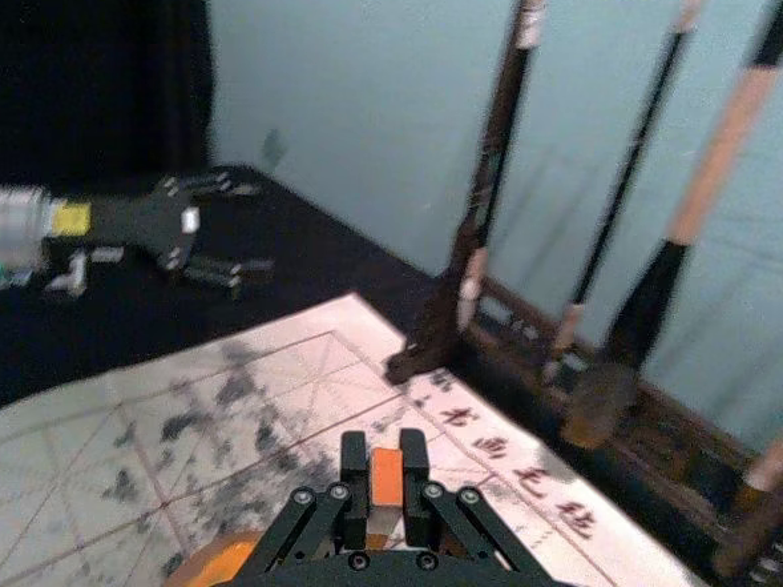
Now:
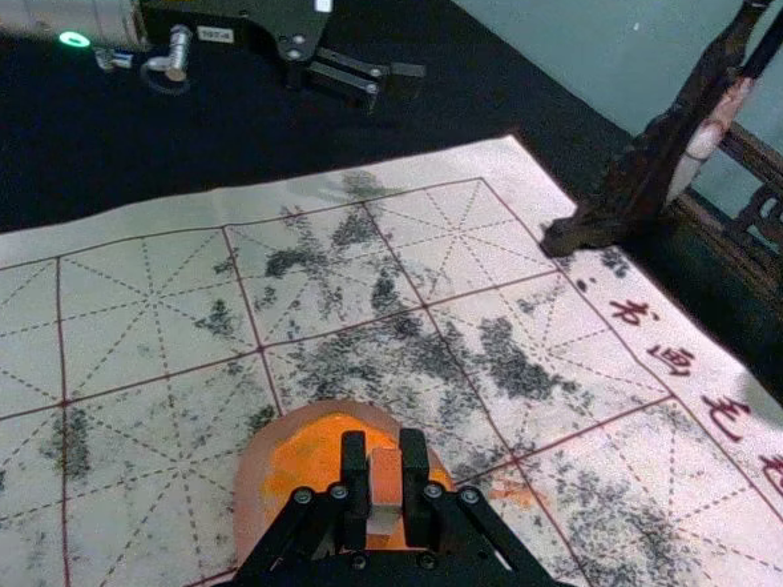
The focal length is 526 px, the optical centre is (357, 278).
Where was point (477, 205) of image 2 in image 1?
[332, 353]
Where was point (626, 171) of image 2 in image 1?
[429, 313]
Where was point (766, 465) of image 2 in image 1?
[562, 510]
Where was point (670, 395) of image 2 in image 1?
[492, 474]
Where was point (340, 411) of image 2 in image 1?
[241, 541]
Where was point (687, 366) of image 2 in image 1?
[502, 450]
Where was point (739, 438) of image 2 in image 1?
[543, 495]
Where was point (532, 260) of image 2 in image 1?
[379, 390]
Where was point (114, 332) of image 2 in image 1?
[24, 517]
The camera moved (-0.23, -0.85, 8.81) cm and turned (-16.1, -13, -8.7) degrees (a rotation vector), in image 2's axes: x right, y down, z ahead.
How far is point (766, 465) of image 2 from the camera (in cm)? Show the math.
Match in image 1: (562, 510)
Lens distortion: small
Without the rotation = (562, 510) rotated by (16.1, 13, 8.7) degrees = (659, 402)
Parallax in x = 659 - 766 = -107 px
Pixels from centre = 659 - 357 = 302 px
Depth = (focal length * move right - pixels from centre * move ahead) / parallax = (526 * (-0.23) - 302 * 8.81) / (-107) = (-120.98 - 2660.62) / (-107) = -2781.6 / (-107) = 26.0 cm
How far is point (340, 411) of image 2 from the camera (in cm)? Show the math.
Match in image 1: (241, 541)
Lens distortion: small
Without the rotation = (241, 541) rotated by (16.1, 13, 8.7) degrees = (344, 361)
Parallax in y = 361 - 411 = -50 px
Pixels from centre = 361 - 278 = 83 px
Depth = (focal length * move down - pixels from centre * move ahead) / parallax = (526 * (-0.85) - 83 * 8.81) / (-50) = (-447.1 - 731.23) / (-50) = -1178.33 / (-50) = 23.6 cm
